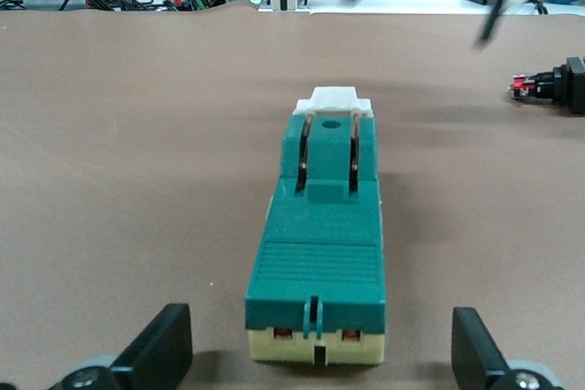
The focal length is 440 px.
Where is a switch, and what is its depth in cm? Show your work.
Position in the image: (318, 240)
Edge pixels: (265, 226), (382, 226)
Apparent size = 382 - 265 = 117 px
Real size ~ 4.3 cm
Depth = focal length * real size / apparent size = 440 * 4.3 / 117 = 16.2 cm
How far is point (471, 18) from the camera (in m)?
0.68
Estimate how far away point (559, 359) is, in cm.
15.0
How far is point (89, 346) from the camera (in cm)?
15.1
